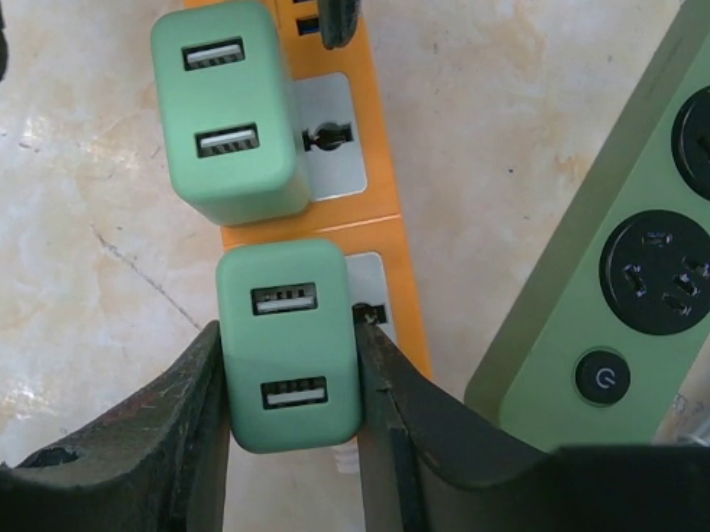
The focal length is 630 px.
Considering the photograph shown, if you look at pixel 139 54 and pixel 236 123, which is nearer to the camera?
pixel 236 123

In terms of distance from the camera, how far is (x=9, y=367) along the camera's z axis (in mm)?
191

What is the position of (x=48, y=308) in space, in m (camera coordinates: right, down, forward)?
(-0.097, 0.014, 0.193)

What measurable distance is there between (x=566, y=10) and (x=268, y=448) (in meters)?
0.180

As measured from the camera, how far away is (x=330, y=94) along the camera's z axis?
16.5 cm

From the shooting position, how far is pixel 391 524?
9.4cm

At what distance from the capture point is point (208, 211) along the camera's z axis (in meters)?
0.129

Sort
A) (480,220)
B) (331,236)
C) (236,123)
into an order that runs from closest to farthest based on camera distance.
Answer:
(236,123)
(331,236)
(480,220)

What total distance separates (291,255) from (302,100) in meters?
0.062

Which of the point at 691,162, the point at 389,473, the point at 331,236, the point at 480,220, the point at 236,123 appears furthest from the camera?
the point at 480,220

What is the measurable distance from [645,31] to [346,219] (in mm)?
136

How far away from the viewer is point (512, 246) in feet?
0.695

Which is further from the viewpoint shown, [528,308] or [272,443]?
[528,308]

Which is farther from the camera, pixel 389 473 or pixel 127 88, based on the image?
pixel 127 88

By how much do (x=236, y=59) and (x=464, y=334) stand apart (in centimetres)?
12.3

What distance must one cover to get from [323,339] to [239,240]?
5.0 centimetres

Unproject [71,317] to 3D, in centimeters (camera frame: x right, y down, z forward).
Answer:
(-9.0, 1.6, 19.4)

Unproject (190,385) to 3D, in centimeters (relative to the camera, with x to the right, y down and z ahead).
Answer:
(-2.7, 2.0, 10.2)

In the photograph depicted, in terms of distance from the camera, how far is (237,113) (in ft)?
0.391

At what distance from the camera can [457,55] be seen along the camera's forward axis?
211mm

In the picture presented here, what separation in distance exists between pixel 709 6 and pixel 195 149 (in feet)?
0.575

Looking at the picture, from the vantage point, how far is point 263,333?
0.387 feet

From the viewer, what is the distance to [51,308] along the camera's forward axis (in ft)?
0.633
